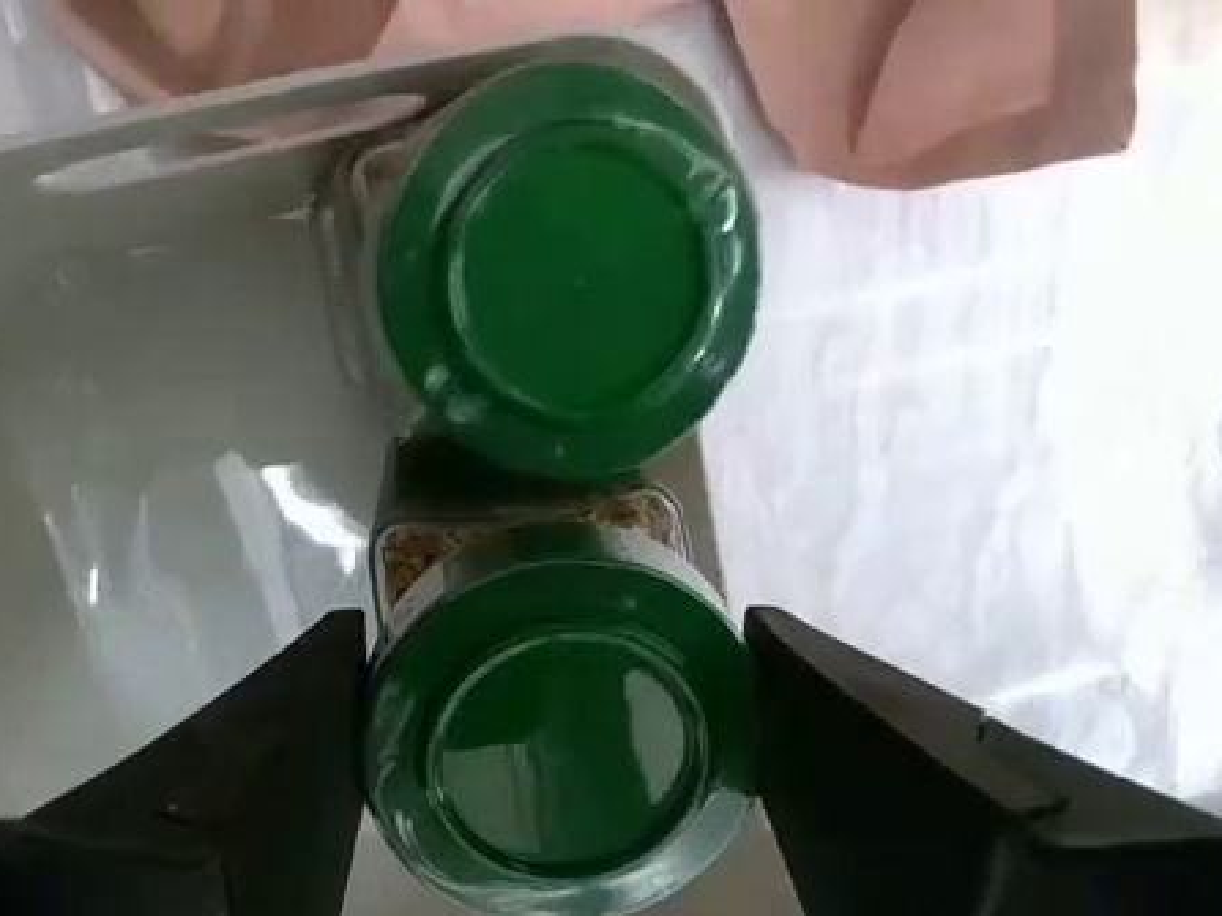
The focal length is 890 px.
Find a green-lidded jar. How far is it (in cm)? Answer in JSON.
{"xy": [559, 766], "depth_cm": 9.4}
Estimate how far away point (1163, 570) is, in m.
0.28
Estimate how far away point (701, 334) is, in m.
0.10
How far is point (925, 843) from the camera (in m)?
0.07
